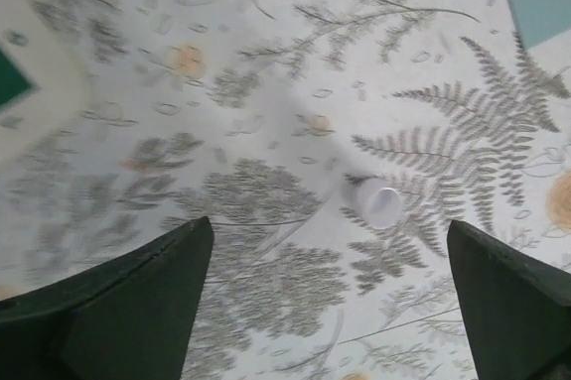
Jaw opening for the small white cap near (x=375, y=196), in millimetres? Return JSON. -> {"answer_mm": 29}
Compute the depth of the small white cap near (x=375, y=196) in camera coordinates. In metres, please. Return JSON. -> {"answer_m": 0.221}
